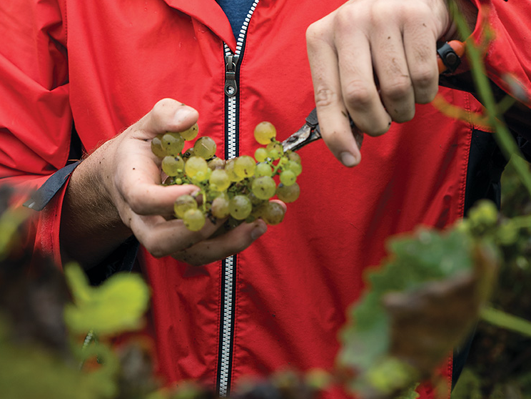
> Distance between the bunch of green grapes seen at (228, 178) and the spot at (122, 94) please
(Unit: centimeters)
~26.8 cm
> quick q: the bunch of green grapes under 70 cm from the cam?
Yep
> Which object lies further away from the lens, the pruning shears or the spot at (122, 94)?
The spot at (122, 94)
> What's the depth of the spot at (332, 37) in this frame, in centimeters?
~47.9 cm
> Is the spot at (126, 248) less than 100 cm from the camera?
Yep
